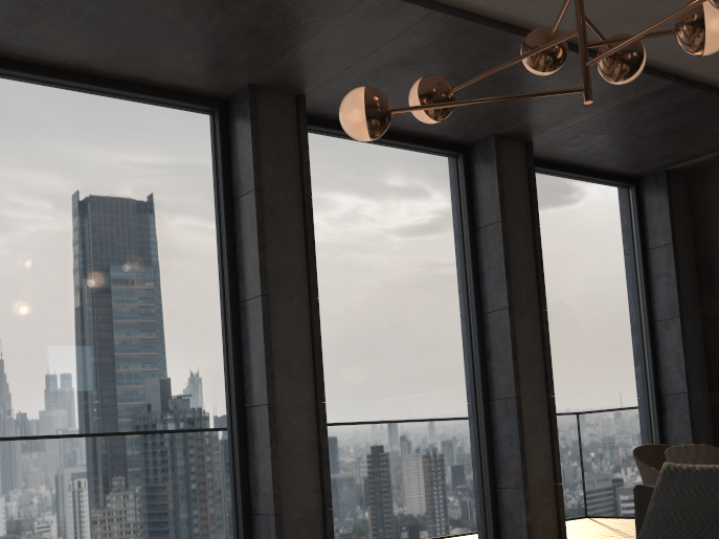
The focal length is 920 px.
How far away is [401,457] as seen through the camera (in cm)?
582

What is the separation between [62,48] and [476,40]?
2.11m

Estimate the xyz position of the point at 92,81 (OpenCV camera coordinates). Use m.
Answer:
(-1.42, -0.99, 5.06)

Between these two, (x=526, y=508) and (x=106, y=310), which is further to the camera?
(x=526, y=508)

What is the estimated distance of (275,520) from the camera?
15.9 feet

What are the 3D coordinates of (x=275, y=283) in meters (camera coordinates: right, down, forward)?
(-0.47, 0.08, 5.21)

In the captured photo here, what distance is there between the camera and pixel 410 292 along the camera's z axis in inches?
242

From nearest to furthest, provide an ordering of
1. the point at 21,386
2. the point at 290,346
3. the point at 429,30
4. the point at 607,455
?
the point at 21,386 < the point at 429,30 < the point at 290,346 < the point at 607,455

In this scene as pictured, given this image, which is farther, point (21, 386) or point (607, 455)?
point (607, 455)

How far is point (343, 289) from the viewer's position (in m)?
5.81

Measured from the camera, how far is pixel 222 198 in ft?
17.7

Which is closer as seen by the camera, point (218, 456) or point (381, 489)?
point (218, 456)

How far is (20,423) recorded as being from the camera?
4.48m

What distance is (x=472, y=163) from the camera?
21.7 feet

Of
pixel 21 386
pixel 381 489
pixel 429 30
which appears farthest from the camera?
pixel 381 489

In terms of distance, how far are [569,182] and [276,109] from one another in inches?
111

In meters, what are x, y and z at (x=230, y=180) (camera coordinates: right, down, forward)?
(-0.75, -0.51, 5.44)

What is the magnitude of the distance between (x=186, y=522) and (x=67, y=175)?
1.94 m

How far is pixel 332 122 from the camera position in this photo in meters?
5.97

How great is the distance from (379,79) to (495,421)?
2.40 metres

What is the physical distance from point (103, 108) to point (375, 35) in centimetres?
151

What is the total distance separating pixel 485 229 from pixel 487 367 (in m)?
0.95

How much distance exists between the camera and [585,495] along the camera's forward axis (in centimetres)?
676
